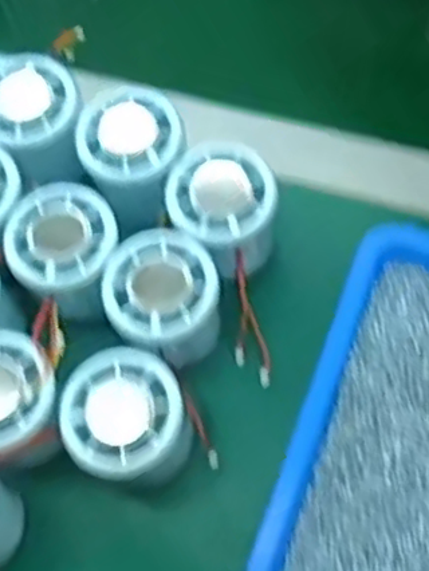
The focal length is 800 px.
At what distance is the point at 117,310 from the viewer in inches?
15.75

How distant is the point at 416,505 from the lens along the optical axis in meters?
0.39

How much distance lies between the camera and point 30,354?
392 millimetres

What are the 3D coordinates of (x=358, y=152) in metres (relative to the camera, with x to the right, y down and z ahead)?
(0.095, -0.087, 0.522)

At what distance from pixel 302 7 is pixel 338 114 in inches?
3.62

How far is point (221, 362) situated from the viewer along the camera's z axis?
0.43m

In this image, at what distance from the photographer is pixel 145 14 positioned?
69.4 cm

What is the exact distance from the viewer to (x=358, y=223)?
47.4 centimetres

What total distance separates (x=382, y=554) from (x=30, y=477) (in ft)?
0.60

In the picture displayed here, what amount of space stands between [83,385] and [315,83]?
15.72 inches

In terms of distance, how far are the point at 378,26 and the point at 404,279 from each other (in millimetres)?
295

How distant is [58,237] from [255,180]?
0.11 meters

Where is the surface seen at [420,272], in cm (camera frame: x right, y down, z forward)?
(11.4, -0.7, 43.5)

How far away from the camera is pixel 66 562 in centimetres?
38.6

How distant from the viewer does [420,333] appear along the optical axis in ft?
1.38

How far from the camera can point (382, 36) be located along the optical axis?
64.6 centimetres

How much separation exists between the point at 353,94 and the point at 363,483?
1.258 ft

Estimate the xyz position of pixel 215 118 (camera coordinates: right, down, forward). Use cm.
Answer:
(0.1, -11.0, 53.2)
